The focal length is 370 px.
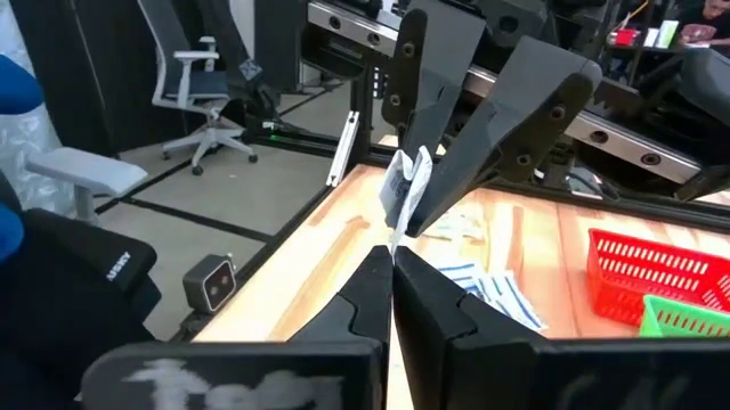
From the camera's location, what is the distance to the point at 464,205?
0.628 metres

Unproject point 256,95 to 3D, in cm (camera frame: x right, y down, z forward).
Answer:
(-21.7, -21.6, 75.0)

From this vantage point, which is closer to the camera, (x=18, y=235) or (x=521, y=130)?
(x=521, y=130)

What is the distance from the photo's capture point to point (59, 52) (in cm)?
206.6

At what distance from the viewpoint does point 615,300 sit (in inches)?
15.86

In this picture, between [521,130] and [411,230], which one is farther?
[521,130]

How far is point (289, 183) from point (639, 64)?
2.940m

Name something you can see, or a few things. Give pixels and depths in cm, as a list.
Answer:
- packet (407, 181): 11.1 cm

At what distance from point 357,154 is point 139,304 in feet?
2.015

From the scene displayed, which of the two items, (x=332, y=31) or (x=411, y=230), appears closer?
(x=411, y=230)

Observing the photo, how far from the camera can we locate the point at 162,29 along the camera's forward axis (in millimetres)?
2092

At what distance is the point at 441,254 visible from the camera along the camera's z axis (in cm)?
51.0

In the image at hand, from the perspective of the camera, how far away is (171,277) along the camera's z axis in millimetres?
1588

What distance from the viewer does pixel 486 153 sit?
123 mm

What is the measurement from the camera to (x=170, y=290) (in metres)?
1.519

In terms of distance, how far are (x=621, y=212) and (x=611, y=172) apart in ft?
1.833

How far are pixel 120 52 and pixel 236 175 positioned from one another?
1.047m

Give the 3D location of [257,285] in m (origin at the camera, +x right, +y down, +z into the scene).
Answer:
(-0.126, 0.099, 0.442)
